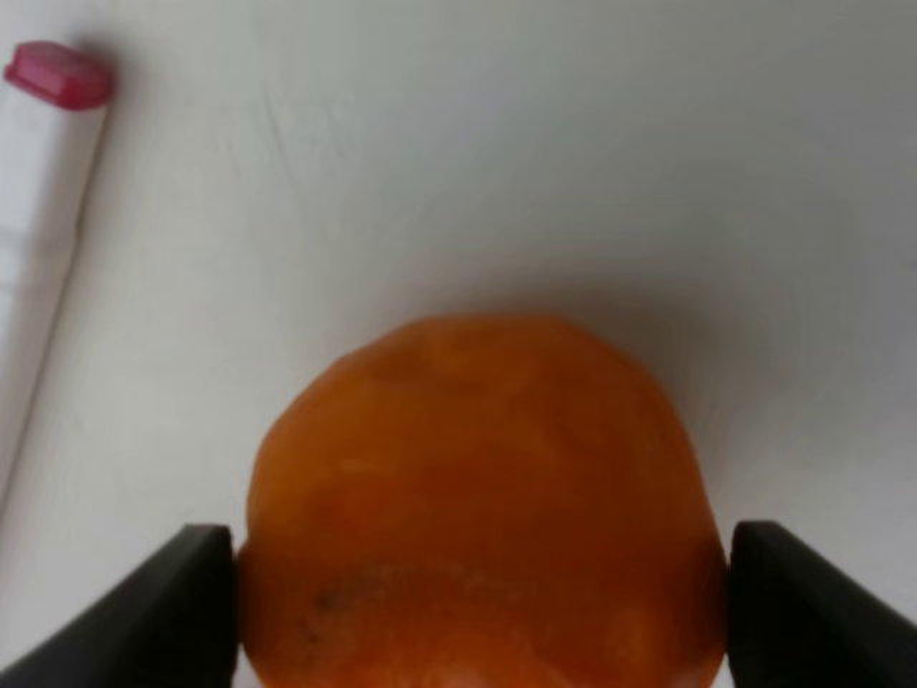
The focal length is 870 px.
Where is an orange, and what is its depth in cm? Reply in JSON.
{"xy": [473, 502], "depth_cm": 10.5}
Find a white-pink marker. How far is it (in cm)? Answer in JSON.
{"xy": [36, 215], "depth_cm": 14.3}
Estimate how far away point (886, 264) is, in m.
0.139
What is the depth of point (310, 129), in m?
0.141
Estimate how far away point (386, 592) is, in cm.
10.6
